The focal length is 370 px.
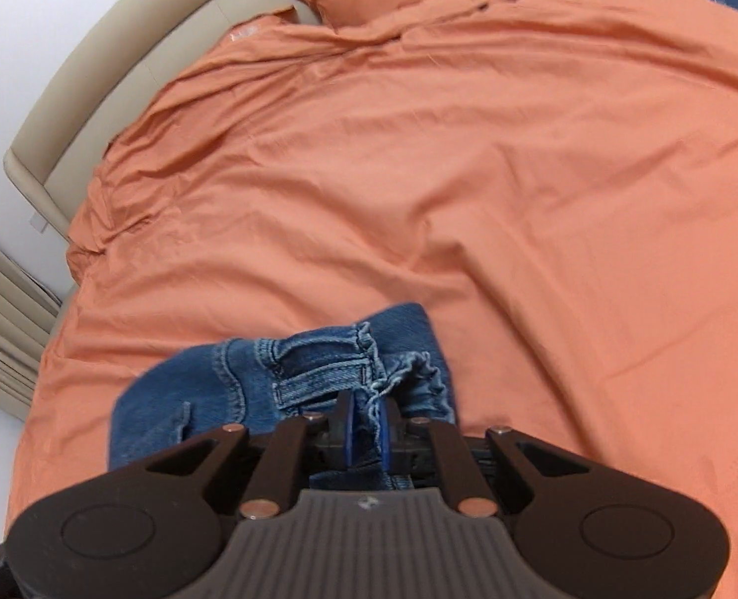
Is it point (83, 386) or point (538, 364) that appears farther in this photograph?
point (83, 386)

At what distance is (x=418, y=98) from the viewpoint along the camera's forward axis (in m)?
0.365

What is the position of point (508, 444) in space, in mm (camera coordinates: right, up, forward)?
(34, -35, 80)

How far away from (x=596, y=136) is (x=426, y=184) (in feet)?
0.436

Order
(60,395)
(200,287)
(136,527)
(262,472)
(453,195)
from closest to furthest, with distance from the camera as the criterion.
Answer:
1. (136,527)
2. (262,472)
3. (453,195)
4. (200,287)
5. (60,395)

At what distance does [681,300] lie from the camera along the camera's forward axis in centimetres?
13.3

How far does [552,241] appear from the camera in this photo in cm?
19.1

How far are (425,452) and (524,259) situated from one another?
0.455 ft

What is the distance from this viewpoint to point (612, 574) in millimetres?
33

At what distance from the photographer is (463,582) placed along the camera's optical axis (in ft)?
0.123

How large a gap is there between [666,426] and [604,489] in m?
0.097

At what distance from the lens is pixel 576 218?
190 millimetres

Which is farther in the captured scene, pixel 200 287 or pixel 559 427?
pixel 200 287

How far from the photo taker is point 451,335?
0.196 m

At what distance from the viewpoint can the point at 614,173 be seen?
0.615ft

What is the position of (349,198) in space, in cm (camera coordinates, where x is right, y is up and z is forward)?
(-1.6, 8.4, 29.9)

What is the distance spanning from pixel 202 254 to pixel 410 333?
31.4cm

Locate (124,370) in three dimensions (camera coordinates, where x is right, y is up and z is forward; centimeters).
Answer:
(-28.9, -8.1, 36.1)

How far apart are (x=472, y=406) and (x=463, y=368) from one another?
0.021m

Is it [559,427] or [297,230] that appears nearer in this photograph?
[559,427]

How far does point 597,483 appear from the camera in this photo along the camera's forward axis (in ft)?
0.181

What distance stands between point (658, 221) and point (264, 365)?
0.761ft

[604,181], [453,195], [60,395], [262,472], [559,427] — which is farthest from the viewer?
[60,395]
